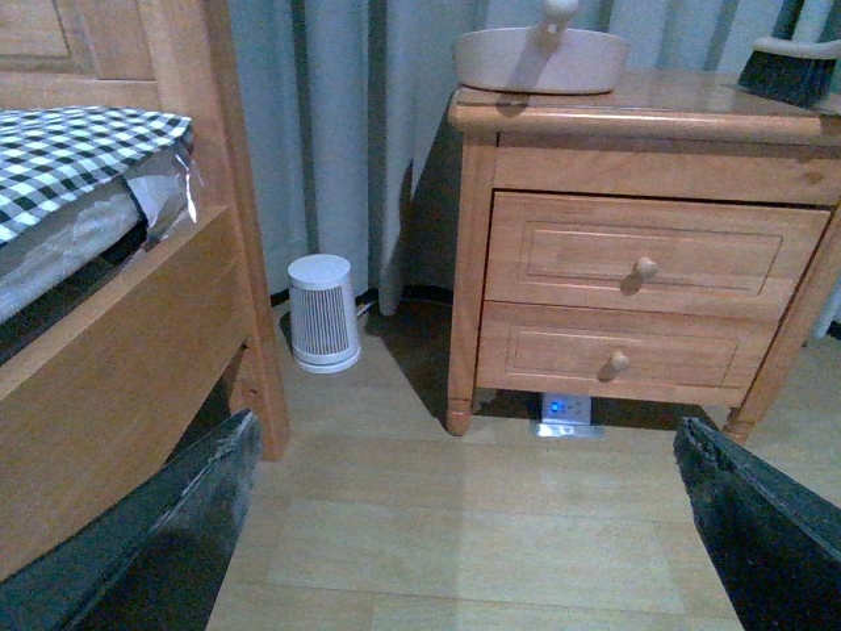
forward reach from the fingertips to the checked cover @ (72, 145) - 0.35 metres
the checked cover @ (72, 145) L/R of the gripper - Left
